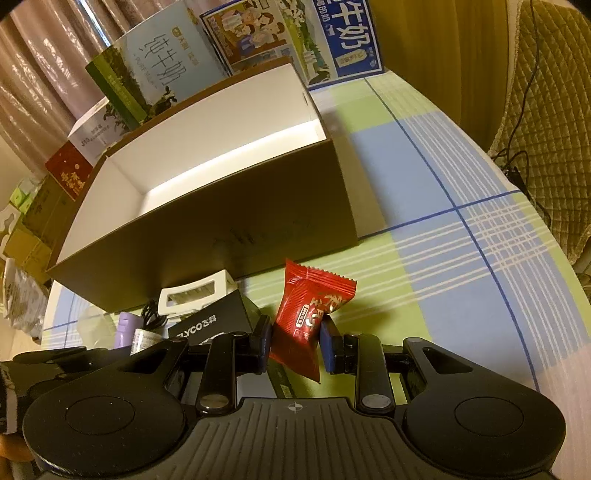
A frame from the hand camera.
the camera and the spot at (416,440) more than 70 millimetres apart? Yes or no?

No

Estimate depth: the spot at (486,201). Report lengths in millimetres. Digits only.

232

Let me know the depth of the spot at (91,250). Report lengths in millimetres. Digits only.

207

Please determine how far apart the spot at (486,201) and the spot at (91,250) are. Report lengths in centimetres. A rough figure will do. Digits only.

39

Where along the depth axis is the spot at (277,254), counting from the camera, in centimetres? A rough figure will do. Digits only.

25

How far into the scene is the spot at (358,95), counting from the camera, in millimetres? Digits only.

405

